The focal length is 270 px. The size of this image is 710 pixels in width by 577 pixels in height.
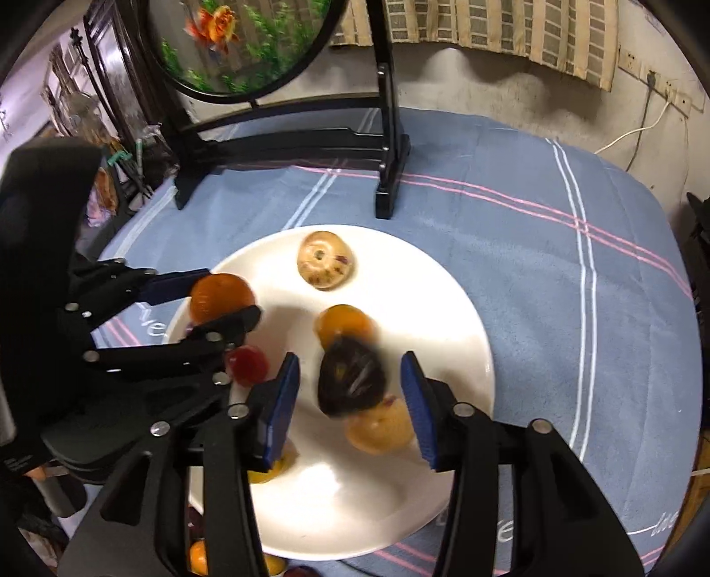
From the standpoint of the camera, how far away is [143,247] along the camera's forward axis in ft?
1.075

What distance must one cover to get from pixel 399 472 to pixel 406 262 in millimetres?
150

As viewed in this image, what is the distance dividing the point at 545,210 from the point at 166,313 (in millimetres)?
421

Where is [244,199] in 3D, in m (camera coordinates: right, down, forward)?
(-0.143, -0.121, 0.329)

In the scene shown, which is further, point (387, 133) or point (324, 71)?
point (324, 71)

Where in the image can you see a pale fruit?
(382, 428)

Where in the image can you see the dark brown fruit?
[351, 377]

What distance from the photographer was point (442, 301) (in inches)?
7.26

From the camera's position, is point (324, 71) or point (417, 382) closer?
point (417, 382)

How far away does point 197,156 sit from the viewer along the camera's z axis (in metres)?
0.368

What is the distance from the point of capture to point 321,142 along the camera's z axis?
0.981 ft

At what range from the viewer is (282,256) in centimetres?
23.6

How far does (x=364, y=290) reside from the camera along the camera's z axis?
22.0cm

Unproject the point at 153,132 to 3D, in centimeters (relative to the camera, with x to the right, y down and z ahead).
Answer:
(-78.1, -62.1, 72.3)

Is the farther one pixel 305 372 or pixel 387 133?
pixel 387 133

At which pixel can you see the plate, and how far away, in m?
(444, 289), 0.185 m

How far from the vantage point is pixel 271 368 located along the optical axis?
200 mm

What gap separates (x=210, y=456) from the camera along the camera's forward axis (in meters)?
0.053

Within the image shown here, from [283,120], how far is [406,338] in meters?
0.475

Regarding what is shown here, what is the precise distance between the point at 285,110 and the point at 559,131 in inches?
33.78
